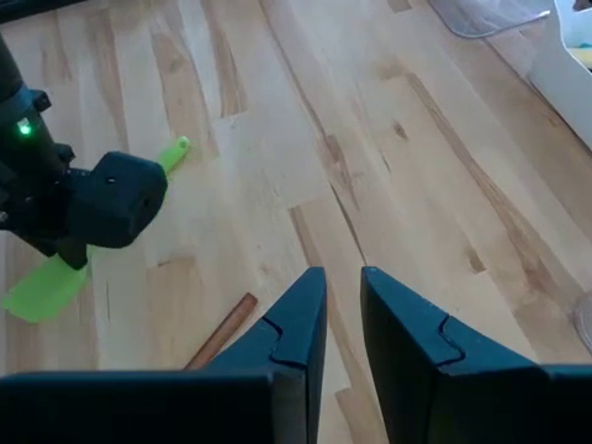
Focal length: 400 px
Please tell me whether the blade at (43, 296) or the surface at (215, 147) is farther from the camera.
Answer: the surface at (215, 147)
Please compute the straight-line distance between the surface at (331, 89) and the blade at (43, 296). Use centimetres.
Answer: approx. 32.8 centimeters
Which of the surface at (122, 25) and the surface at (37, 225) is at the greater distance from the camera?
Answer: the surface at (122, 25)
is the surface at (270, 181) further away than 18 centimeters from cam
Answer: yes
